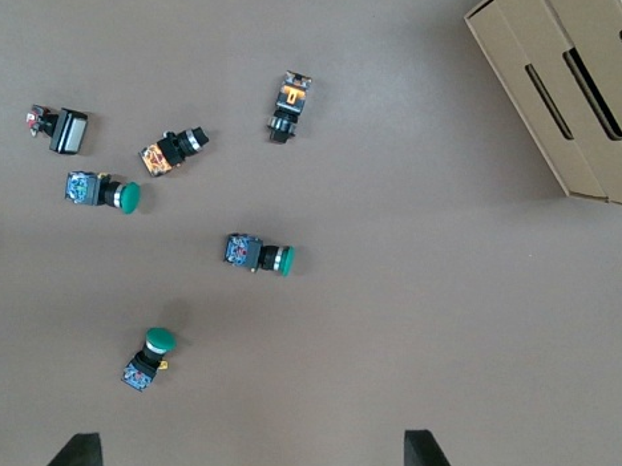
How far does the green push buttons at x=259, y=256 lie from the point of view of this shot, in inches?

23.9

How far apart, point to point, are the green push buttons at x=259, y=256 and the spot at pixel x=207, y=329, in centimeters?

12.5

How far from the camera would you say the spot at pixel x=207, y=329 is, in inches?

25.5

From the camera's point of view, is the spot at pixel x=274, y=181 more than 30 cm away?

yes

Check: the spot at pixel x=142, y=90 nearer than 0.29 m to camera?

no

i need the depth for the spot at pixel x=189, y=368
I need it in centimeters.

65.5

